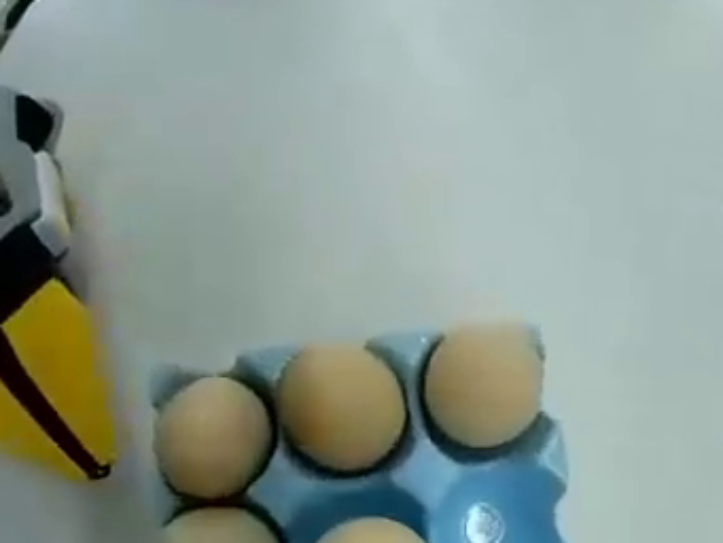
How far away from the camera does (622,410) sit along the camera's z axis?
16.8 centimetres

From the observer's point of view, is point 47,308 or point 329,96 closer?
point 47,308

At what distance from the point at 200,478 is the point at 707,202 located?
0.984ft

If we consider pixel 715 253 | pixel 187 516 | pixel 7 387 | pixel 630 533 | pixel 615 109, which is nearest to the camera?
pixel 7 387

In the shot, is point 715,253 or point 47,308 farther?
point 715,253

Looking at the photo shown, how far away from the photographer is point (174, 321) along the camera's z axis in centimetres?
19.4

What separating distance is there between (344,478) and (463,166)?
160mm

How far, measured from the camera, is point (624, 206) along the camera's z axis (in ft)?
0.690

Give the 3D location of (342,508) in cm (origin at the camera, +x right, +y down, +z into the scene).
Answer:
(-0.7, 7.7, 13.1)

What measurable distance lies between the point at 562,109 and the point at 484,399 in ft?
0.645

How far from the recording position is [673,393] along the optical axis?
169mm

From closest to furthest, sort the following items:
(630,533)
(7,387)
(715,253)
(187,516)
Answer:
(7,387) < (187,516) < (630,533) < (715,253)

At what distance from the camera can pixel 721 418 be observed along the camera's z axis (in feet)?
0.532

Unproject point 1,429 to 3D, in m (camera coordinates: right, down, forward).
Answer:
(-0.092, 0.034, 0.080)

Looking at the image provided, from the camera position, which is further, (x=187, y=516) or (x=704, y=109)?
(x=704, y=109)

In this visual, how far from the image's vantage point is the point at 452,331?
0.147 meters

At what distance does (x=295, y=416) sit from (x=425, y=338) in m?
0.052

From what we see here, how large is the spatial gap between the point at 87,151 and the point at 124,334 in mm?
137

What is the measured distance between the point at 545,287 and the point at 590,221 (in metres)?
0.049

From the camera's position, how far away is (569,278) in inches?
7.64

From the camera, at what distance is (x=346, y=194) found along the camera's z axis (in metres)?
0.216

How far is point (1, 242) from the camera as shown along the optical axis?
9.5 centimetres

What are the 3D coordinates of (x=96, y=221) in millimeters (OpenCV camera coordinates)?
(-148, -35, 221)
